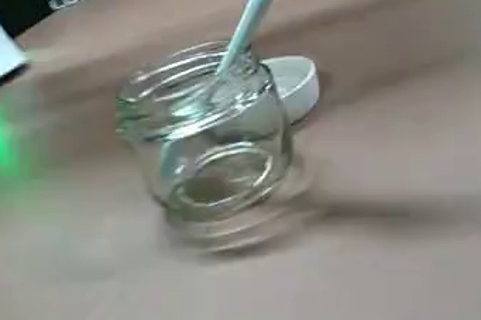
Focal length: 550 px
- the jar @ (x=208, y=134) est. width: 7.9 centimeters.
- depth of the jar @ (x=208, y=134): 26.5 centimeters.
